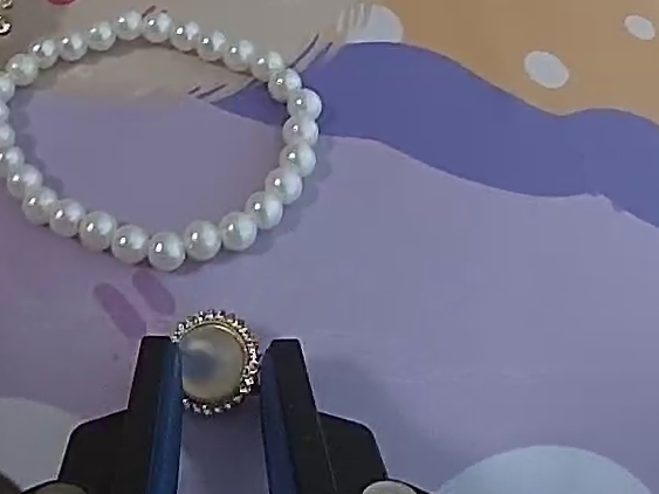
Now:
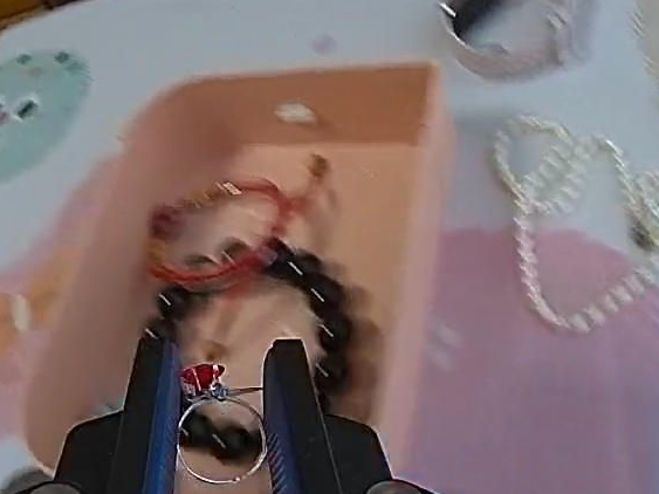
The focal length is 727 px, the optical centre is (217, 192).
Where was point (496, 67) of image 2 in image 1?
out of view
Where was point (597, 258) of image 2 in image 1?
out of view
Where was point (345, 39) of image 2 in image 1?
out of view
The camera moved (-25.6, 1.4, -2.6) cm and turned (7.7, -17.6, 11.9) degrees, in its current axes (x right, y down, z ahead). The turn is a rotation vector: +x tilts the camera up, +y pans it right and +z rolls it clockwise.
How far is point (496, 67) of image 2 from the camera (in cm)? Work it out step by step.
Match in image 1: out of view, so can't triangulate
Depth by eye ~ 30.6 cm
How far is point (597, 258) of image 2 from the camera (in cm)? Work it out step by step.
Match in image 1: out of view, so can't triangulate
Depth by eye ~ 24.2 cm
